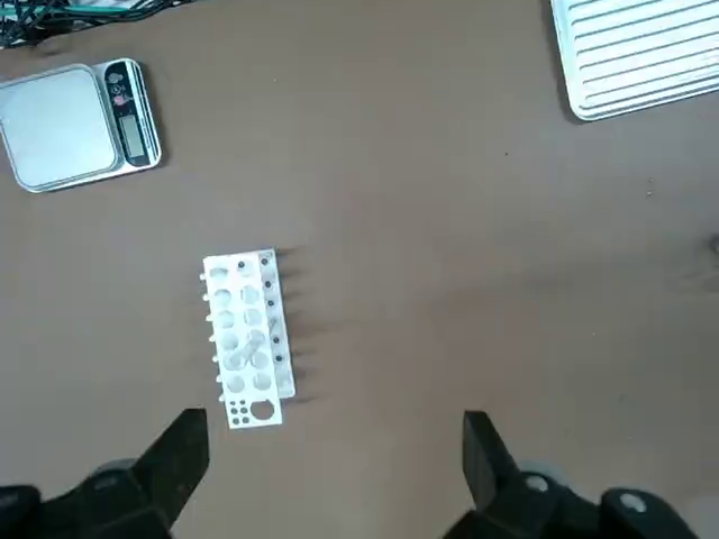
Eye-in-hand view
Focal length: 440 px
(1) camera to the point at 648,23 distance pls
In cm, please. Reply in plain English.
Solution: The z-distance from the camera to the point at 648,23 is 57.7 cm.
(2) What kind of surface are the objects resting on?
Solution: They are resting on a plain, smooth brownish surface.
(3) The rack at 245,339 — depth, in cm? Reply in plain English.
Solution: From the look of it, the rack at 245,339 is 54.9 cm from the camera.
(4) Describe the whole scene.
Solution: A brownish surface is seen from above, with a white rack full of round holes near the middle. A digital scale and a bundle of cables are at the upper left, and part of a white ridged tray is at the upper right. Two black gripper fingers reach in from the bottom edge.
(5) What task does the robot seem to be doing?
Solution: Possibly handling the white rack
